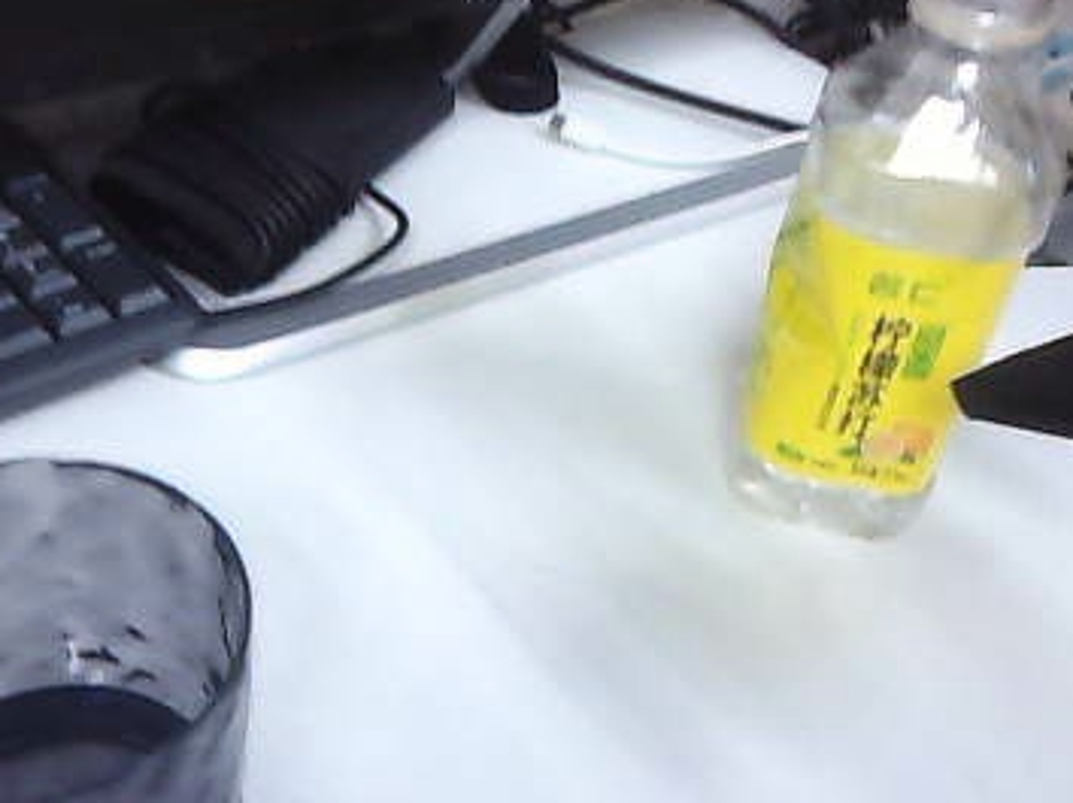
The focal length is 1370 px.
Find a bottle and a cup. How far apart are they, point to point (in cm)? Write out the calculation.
Bottle: pixel (935, 168), depth ≈ 31.5 cm
Cup: pixel (19, 653), depth ≈ 28.8 cm
Offset across the image ≈ 22.7 cm
Depth offset = 31.5 - 28.8 = 2.7 cm
Distance = sqrt(offset across the image^2 + depth offset^2) = sqrt(22.7^2 + 2.7^2) = 22.9 cm
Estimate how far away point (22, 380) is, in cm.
39.5
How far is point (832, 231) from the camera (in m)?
0.331
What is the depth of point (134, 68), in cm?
40.5
